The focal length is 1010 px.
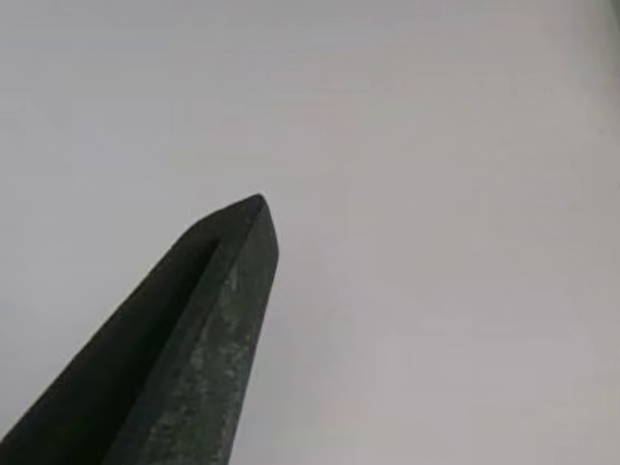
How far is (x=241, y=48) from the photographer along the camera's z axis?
13.64 inches

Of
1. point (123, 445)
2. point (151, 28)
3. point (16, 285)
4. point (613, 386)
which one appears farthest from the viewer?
point (151, 28)

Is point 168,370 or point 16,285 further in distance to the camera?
point 16,285

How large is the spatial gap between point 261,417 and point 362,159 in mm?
87

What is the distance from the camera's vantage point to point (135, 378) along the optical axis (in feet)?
0.324

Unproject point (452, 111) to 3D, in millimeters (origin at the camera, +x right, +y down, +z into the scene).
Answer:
(48, -40, 334)

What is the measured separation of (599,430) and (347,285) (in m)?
0.089

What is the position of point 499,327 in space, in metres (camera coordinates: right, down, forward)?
(0.059, 0.029, 0.307)

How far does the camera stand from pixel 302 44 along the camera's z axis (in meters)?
0.346

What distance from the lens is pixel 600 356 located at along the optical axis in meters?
0.302

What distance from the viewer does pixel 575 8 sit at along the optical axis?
34.5cm

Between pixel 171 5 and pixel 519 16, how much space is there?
0.379ft

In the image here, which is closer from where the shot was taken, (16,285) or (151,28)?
(16,285)

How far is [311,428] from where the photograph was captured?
11.87 inches

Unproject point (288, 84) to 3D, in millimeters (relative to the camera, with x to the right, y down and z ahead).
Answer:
(-5, -48, 341)

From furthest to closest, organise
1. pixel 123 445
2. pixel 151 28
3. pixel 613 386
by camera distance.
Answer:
pixel 151 28, pixel 613 386, pixel 123 445

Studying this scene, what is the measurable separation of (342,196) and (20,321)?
100 millimetres

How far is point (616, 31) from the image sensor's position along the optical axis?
1.116ft

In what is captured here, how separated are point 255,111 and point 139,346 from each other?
0.241 meters

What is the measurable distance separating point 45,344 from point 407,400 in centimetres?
10.5

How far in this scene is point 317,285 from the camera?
317 mm

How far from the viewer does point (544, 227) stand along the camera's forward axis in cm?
31.7

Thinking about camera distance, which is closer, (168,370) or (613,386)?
(168,370)
